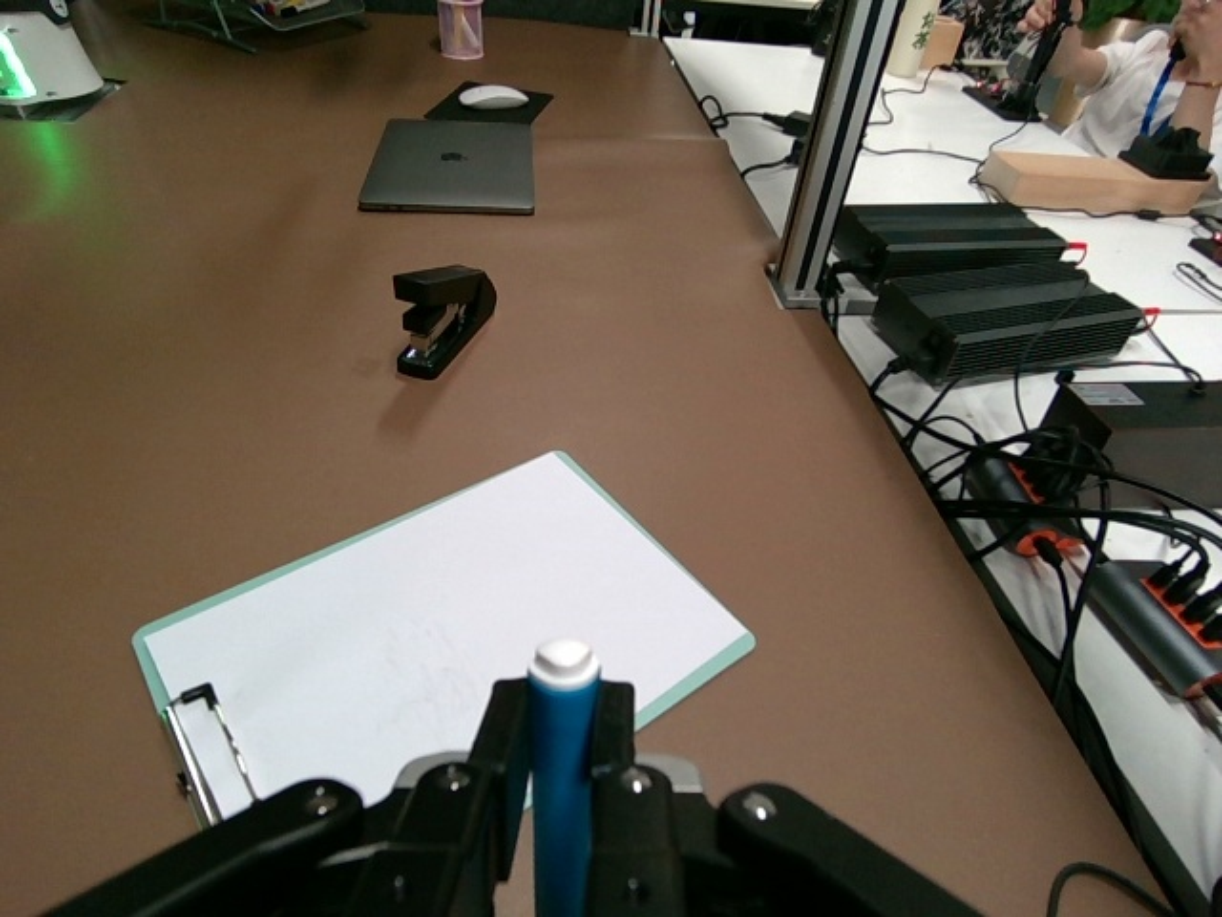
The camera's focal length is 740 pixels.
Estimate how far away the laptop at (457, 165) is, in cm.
97.0
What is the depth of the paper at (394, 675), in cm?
44.3
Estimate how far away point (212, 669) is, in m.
0.418
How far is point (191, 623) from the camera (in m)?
0.439
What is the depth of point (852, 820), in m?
0.388
